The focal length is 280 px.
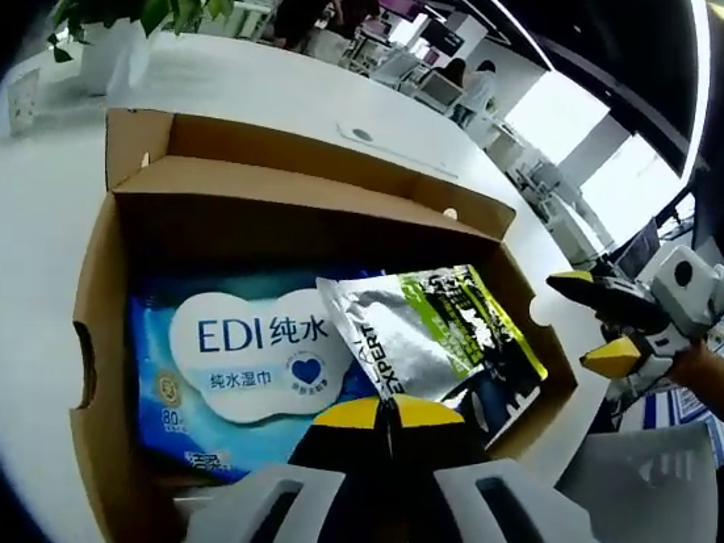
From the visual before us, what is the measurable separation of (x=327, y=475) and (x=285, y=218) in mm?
119

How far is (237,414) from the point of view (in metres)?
0.12

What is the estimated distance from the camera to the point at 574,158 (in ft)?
11.81

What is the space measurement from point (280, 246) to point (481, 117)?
4500 millimetres

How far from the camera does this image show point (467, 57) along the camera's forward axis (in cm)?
500.8

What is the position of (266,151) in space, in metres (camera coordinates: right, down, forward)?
(-0.096, -0.116, 0.243)

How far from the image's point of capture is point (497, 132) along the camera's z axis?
412.3 centimetres

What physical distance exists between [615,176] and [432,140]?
486.5cm

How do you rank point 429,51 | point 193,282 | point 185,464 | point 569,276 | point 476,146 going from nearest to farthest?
point 185,464 → point 193,282 → point 569,276 → point 476,146 → point 429,51

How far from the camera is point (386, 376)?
0.12 metres

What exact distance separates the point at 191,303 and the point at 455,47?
426.3cm

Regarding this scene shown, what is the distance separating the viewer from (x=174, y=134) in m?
0.19

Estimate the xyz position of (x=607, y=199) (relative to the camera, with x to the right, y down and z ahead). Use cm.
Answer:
(408.9, -125.8, 319.1)

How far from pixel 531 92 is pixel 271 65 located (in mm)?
5980

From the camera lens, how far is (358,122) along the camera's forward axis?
1.612 ft

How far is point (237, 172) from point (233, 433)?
0.18m

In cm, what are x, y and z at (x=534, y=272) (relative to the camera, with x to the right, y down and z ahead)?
(34.2, 0.2, 47.9)

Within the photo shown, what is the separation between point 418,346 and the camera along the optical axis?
141 millimetres

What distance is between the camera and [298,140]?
0.829 ft

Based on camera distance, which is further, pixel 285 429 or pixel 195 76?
pixel 195 76

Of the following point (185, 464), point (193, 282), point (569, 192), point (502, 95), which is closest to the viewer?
point (185, 464)

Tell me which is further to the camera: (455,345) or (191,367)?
(455,345)

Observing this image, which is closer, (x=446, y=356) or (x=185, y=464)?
(x=185, y=464)
